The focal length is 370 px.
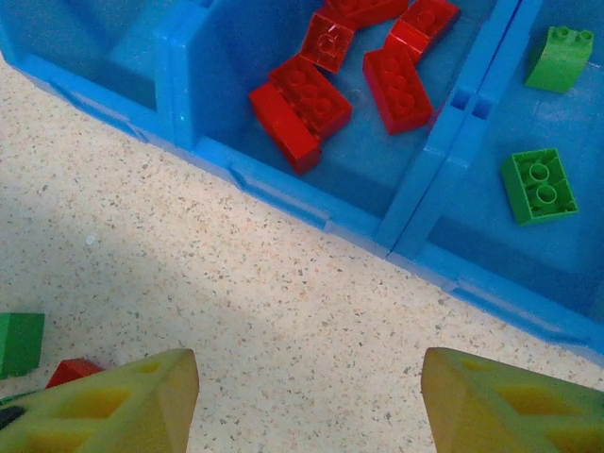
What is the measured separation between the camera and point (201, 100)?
0.731 ft

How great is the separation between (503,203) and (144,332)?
0.277m

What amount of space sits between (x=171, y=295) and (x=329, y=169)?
152mm

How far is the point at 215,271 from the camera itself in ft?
0.898

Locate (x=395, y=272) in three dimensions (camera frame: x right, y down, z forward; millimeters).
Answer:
(66, 30, 265)

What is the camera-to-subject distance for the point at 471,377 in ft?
0.236

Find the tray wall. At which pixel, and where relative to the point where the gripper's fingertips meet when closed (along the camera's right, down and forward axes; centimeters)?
(284, 184), offset (-1.3, -6.3, 13.4)

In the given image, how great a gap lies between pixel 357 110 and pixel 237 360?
0.209m

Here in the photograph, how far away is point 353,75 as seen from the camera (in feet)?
0.993

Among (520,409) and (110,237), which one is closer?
(520,409)

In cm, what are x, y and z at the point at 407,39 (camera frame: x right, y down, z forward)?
(8.1, -14.9, 28.5)

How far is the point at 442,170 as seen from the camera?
16.8cm

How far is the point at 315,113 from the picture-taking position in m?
0.271

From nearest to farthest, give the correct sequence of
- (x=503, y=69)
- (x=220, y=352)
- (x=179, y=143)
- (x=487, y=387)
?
(x=487, y=387), (x=503, y=69), (x=179, y=143), (x=220, y=352)

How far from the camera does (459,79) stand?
17.4 centimetres

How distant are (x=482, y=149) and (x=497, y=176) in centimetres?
2.3

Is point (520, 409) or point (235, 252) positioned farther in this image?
point (235, 252)

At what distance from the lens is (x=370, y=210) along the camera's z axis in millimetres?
273
